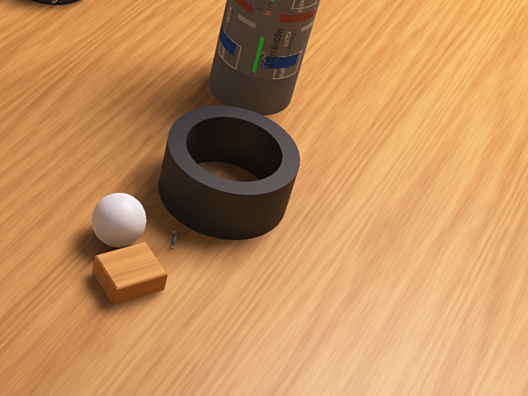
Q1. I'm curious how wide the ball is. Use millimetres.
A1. approximately 39 mm

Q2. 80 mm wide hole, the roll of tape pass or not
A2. no

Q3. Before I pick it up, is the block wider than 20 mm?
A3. yes

